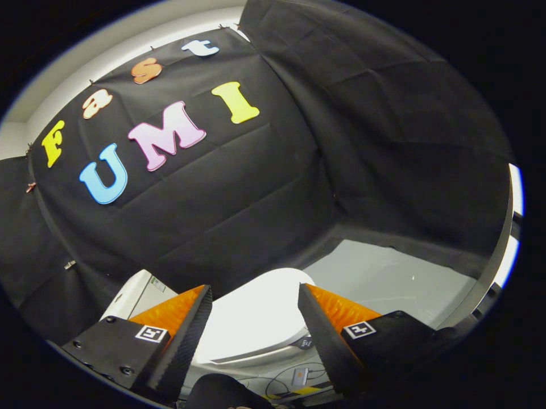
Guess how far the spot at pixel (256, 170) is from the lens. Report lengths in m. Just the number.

0.921

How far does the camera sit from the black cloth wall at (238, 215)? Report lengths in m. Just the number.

0.931

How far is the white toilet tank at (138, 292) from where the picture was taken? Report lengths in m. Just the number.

0.359

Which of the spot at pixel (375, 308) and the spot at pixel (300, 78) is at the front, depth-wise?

spot at pixel (375, 308)

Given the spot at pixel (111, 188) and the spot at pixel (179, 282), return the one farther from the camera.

spot at pixel (179, 282)

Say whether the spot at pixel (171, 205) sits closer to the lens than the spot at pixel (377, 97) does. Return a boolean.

False

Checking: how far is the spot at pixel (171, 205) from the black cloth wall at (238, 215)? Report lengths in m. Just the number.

0.345

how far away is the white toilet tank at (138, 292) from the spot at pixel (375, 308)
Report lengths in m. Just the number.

0.819

